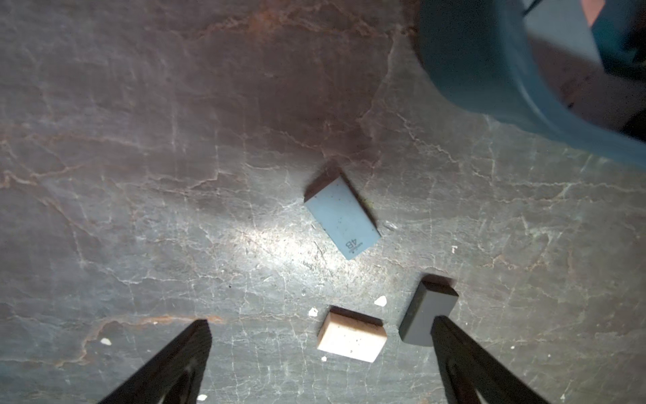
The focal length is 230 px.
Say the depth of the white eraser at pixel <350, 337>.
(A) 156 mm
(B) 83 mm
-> A
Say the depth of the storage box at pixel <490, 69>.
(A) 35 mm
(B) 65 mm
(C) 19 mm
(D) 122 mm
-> B
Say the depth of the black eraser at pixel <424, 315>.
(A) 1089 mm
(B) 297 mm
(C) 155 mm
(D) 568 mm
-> C
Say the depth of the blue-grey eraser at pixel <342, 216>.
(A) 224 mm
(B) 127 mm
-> B
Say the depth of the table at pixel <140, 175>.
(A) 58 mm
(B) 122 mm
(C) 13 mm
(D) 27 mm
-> B
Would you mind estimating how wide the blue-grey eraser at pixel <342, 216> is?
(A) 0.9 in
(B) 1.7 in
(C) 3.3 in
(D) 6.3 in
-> A
